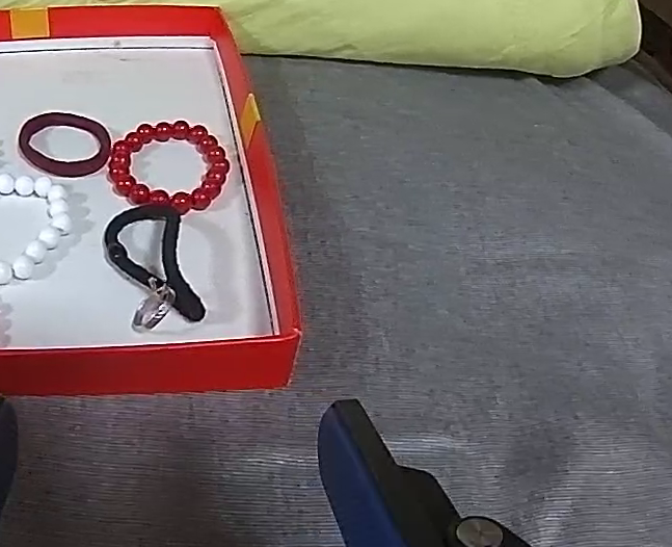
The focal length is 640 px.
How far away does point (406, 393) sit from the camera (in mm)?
241

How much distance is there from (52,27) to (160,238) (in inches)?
7.82

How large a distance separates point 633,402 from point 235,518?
0.180m

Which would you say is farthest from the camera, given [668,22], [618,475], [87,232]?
[668,22]

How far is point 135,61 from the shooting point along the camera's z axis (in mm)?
365

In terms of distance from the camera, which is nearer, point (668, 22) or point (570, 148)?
point (570, 148)

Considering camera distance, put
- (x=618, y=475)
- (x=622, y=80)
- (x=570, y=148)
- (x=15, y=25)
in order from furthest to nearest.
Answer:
(x=622, y=80) → (x=570, y=148) → (x=15, y=25) → (x=618, y=475)

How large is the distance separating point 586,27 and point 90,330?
1.289 feet

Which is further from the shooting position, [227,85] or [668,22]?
[668,22]

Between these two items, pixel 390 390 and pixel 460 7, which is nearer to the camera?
pixel 390 390

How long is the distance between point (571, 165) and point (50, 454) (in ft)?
1.106

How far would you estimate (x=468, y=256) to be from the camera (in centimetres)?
30.6

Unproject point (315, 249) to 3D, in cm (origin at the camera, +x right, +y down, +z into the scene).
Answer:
(-0.9, -1.1, 28.5)

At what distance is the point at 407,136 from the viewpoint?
368 mm

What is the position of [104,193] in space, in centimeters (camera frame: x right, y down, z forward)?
(-10.4, -3.6, 27.4)

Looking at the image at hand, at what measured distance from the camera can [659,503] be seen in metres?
0.225

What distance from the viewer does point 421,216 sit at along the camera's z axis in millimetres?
319

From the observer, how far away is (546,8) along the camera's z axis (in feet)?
1.344

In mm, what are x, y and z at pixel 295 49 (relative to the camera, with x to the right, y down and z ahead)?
(-22, -146, 402)

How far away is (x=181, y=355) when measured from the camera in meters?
0.200

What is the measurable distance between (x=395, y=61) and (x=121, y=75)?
0.187 meters

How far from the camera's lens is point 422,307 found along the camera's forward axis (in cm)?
27.5
